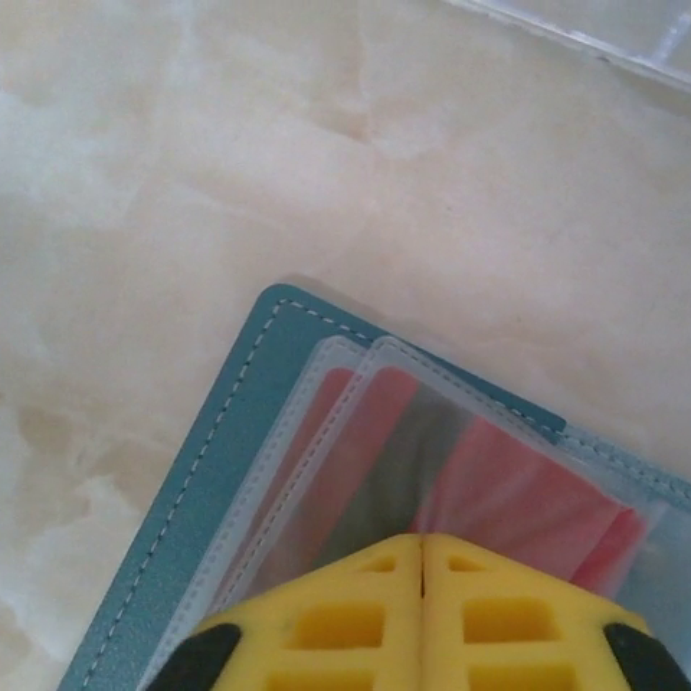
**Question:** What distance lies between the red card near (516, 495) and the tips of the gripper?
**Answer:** 0.020 m.

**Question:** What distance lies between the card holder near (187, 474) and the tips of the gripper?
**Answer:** 0.043 m.

